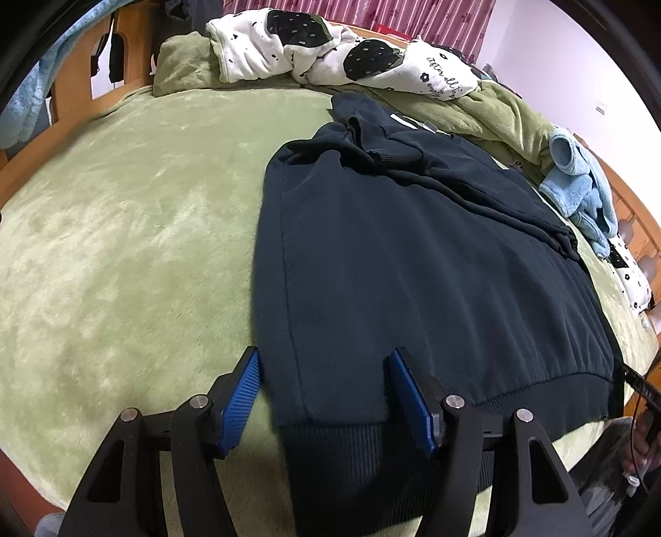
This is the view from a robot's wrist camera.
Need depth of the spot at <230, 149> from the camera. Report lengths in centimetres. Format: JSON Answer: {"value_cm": 23.1}
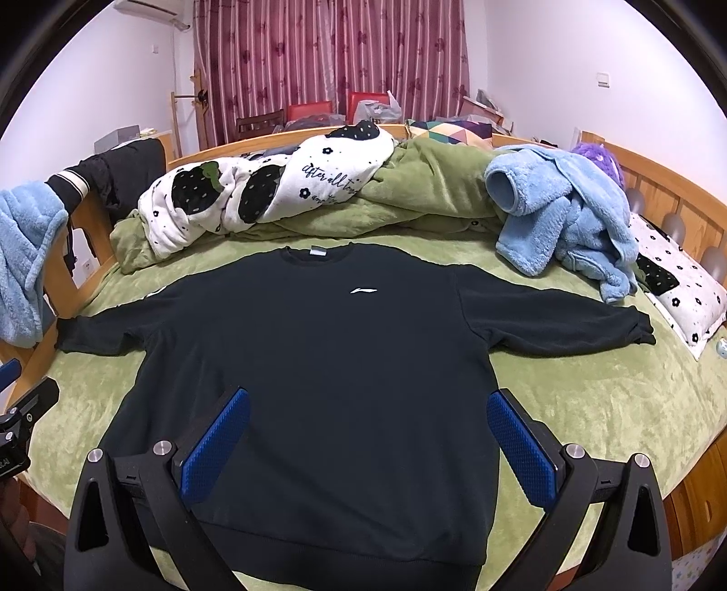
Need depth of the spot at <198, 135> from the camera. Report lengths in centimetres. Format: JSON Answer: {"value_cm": 186.7}
